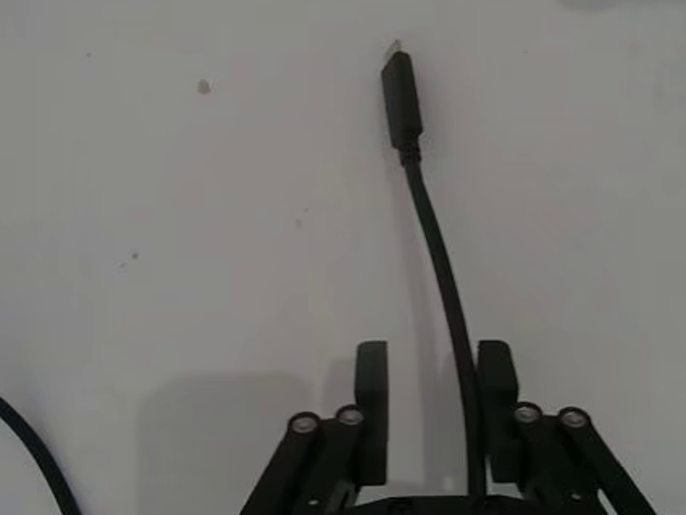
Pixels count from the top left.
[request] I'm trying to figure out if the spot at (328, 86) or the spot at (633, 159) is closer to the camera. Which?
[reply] spot at (633, 159)
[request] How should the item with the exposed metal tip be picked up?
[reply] Grip it by its thick black housing and avoid squeezing or bending the metal tip.
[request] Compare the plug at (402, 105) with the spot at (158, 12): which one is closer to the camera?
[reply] plug at (402, 105)
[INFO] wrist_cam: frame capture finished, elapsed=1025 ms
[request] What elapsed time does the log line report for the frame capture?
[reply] The log line reports an elapsed time of 1025 ms.
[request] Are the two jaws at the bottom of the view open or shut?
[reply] Open
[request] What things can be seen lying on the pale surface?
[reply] There is a black cable with a plug on its end, and a piece of black cord at the lower left.
